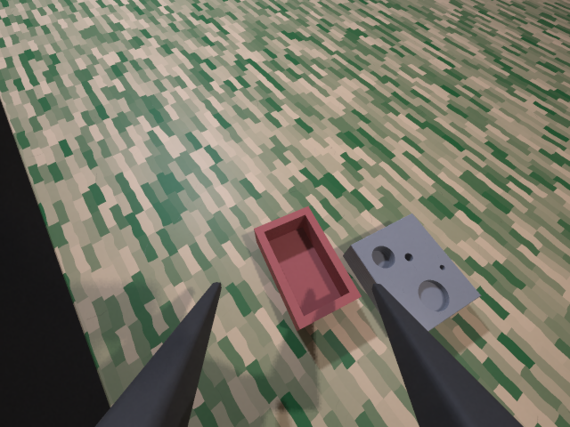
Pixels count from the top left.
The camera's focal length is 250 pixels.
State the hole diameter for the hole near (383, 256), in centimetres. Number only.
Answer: 2.0
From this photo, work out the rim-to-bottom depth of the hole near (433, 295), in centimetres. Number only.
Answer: 0.6
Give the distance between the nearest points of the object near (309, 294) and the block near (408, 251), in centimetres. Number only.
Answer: 1.7
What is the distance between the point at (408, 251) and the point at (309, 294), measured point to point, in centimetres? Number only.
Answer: 9.3
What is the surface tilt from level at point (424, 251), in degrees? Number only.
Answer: 0
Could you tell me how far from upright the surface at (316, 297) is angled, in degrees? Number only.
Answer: 90
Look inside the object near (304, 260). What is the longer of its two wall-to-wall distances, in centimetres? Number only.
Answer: 7.5
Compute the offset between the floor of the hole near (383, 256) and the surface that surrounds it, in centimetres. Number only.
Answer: 1.3
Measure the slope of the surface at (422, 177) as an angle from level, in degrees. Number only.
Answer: 0
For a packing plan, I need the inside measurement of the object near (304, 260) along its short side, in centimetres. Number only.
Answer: 4.0
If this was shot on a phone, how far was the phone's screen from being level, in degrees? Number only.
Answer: 27
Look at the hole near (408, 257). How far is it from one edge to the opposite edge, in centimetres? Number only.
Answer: 0.7
